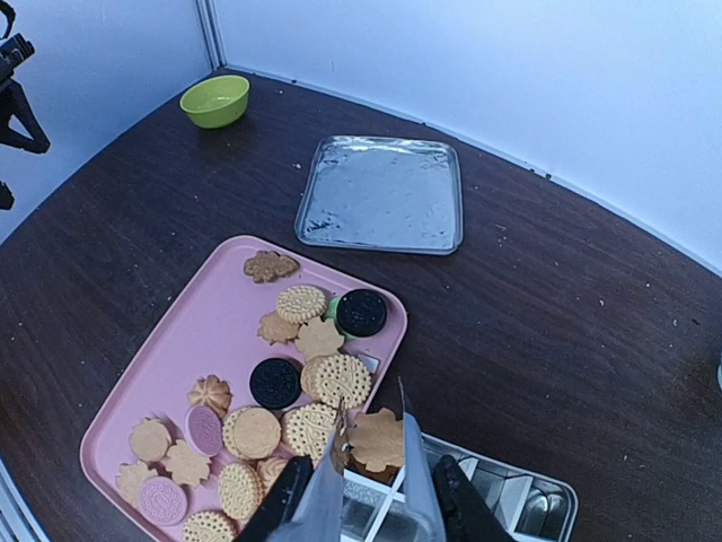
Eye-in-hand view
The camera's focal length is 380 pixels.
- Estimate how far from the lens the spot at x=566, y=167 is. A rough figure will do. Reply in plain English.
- The spot at x=566, y=167 is at a depth of 0.49 meters.
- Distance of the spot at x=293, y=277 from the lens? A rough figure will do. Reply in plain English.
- The spot at x=293, y=277 sits 0.39 meters from the camera.
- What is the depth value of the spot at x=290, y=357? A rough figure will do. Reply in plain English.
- By my estimate, the spot at x=290, y=357 is 0.34 meters from the camera.
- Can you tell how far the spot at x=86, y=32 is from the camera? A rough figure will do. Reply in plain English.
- The estimated depth of the spot at x=86, y=32 from the camera is 0.43 meters.
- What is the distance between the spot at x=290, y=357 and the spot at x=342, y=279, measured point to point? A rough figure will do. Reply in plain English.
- The segment joining the spot at x=290, y=357 and the spot at x=342, y=279 has a length of 0.09 meters.
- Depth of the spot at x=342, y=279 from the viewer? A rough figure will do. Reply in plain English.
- Relative to the camera, the spot at x=342, y=279 sits at a depth of 0.38 meters.
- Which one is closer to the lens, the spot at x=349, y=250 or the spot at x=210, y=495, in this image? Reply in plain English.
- For the spot at x=349, y=250 versus the spot at x=210, y=495, closer to the camera is the spot at x=210, y=495.
